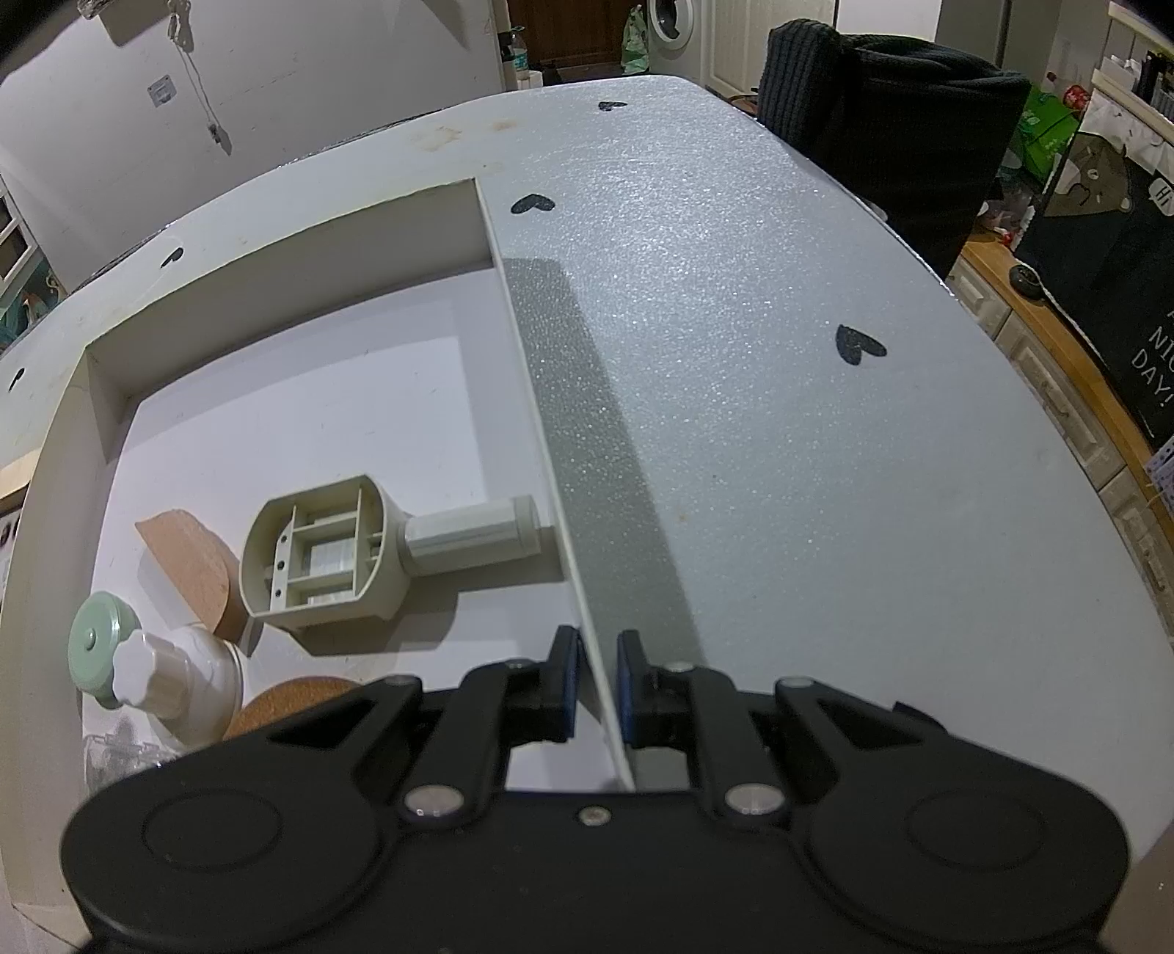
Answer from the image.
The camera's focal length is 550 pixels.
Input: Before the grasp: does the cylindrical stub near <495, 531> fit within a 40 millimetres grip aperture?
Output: Yes
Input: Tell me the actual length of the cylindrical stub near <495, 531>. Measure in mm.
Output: Somewhere around 46 millimetres.
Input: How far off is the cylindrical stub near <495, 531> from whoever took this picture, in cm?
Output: Estimated at 16.7 centimetres.
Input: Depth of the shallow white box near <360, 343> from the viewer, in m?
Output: Maybe 0.246 metres.
